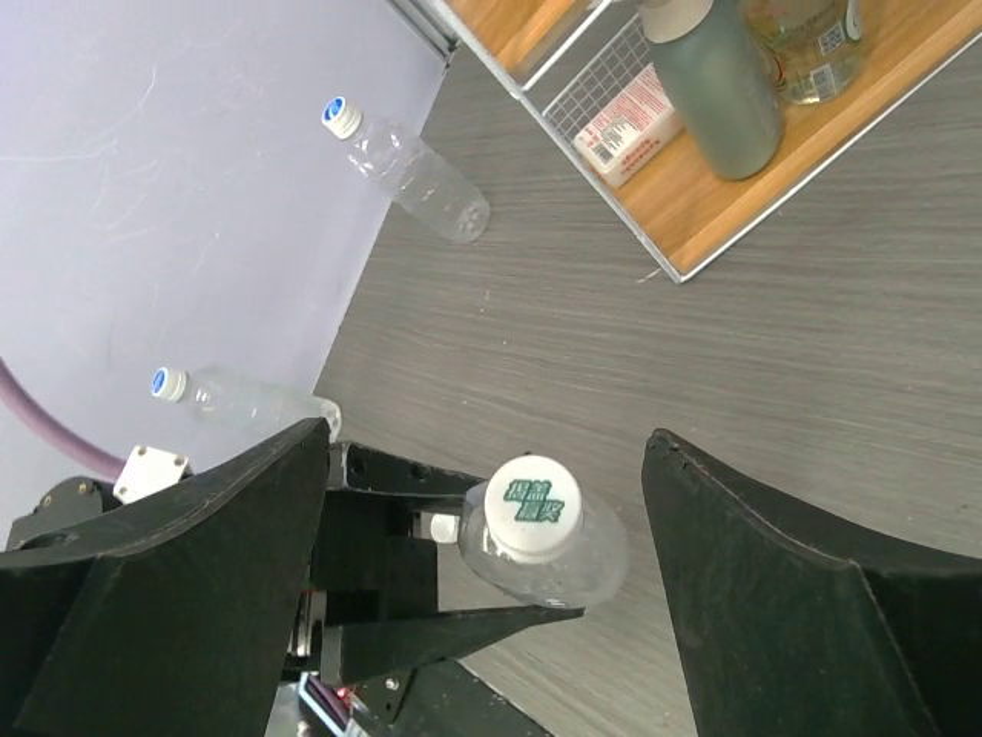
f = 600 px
1. How far do the arm's fingertips sit from the white bottle cap located at (x=660, y=31) in cm?
35.6
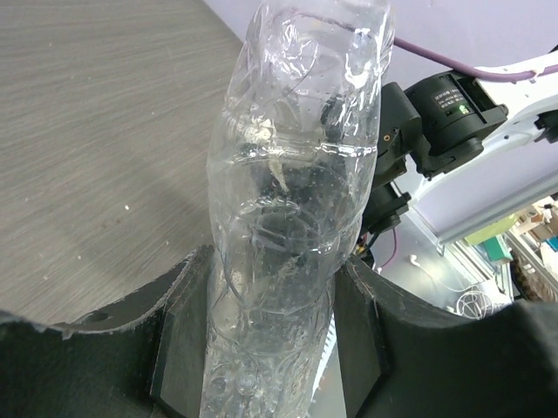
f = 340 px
2. How far do the arm's fingertips sit from the bottle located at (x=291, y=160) in cm?
5.1
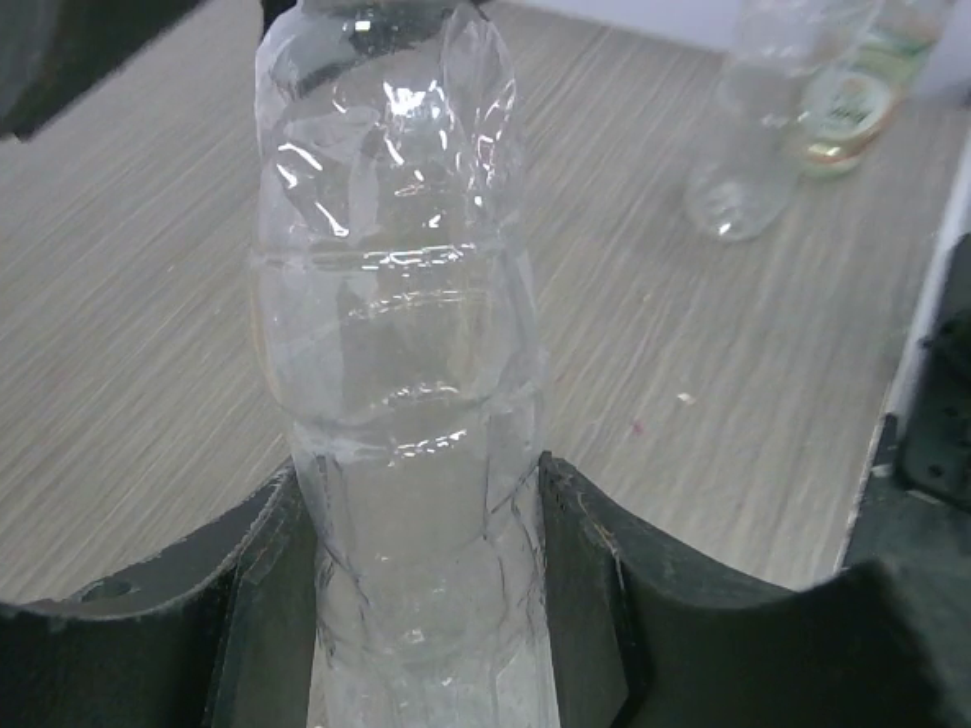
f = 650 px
3. How far do the arm's fingertips sit from the bottle located at (x=393, y=298) in cm?
6.5
